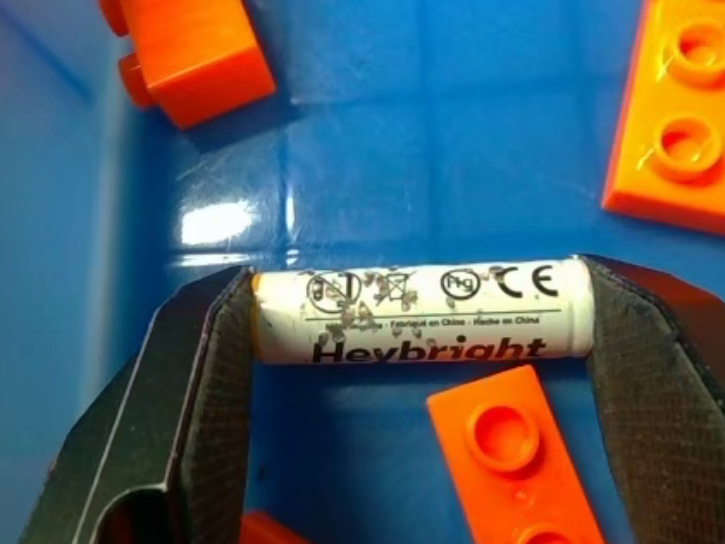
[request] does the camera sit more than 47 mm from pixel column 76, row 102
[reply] Yes.
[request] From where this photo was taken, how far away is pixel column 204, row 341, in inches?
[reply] 3.1 in.
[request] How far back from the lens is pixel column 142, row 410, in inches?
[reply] 2.7 in.
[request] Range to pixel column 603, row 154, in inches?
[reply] 4.4 in.
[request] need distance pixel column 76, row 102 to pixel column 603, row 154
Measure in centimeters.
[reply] 8.6 cm.
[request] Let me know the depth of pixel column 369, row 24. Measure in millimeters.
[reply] 120 mm.
